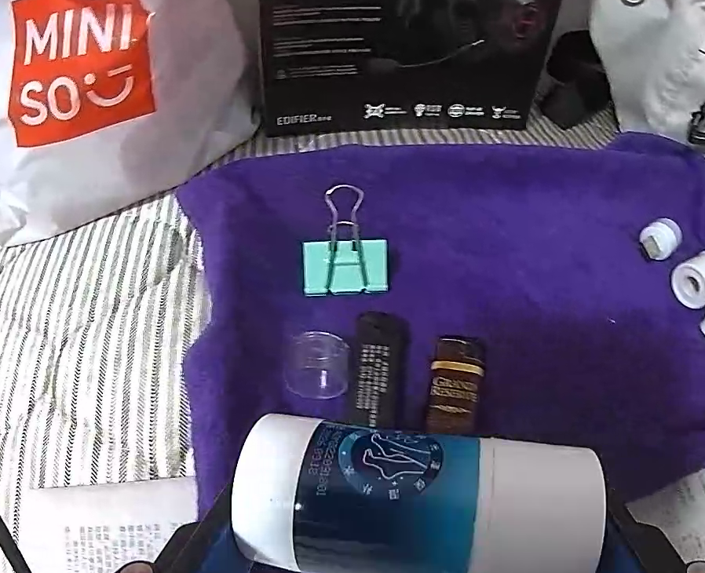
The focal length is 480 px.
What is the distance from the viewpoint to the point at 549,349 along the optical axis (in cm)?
22.3

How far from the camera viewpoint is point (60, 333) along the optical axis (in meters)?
0.241

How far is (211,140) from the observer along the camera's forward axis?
314mm

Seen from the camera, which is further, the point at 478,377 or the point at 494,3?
the point at 494,3

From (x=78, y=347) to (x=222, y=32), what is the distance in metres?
0.202

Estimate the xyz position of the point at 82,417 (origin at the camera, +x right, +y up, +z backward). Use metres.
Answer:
(-0.138, -0.060, -0.209)

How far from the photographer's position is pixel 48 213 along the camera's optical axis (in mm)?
271

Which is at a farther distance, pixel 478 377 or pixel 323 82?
pixel 323 82

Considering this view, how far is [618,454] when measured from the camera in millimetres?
185

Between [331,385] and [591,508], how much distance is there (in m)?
0.136

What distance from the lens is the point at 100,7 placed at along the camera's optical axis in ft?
0.588

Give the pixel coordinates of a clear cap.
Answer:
(315, 364)

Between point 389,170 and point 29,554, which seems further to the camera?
point 389,170

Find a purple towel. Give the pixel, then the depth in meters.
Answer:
(505, 243), 0.272 meters

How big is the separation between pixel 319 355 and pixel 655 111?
307 mm

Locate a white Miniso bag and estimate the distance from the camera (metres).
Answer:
[64, 48], 0.191 metres

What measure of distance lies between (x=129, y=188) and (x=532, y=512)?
29.3 cm

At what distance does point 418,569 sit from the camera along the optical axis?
7.9 centimetres

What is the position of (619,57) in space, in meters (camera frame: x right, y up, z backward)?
(0.211, 0.200, -0.324)

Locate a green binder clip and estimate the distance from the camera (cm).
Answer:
(345, 267), 24.3 cm

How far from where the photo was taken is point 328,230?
0.902ft
